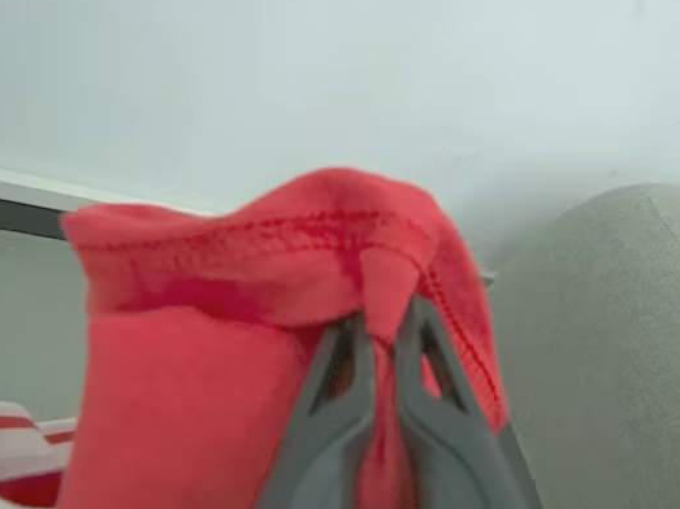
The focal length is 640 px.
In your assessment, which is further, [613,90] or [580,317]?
[613,90]

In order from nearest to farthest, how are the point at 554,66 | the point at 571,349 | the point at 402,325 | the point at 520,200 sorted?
the point at 402,325 → the point at 571,349 → the point at 554,66 → the point at 520,200

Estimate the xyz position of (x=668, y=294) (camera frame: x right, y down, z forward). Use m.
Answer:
(0.263, 0.032, 0.494)

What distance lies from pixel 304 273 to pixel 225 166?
1.834ft

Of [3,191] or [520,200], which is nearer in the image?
[3,191]

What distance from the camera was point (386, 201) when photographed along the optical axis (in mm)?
95

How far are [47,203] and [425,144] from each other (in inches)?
14.80

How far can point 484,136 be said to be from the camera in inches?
26.32

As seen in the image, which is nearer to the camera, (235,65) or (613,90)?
(235,65)

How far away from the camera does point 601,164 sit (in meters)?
0.731

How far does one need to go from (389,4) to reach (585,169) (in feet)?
1.087

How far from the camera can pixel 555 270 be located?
588 millimetres

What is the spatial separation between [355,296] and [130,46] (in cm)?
49.9

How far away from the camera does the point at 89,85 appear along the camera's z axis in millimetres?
547

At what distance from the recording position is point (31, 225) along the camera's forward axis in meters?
0.636

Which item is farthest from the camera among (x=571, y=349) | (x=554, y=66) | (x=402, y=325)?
(x=554, y=66)

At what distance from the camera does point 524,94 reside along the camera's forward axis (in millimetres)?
637

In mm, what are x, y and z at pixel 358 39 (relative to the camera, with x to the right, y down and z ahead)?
(16, -189, 560)

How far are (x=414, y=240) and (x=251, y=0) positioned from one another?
47.8 centimetres

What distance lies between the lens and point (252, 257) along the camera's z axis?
0.321ft

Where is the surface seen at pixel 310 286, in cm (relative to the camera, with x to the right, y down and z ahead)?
(-0.4, 0.5, 9.6)

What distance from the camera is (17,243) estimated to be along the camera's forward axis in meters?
0.633

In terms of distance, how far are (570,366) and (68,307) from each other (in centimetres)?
46.5
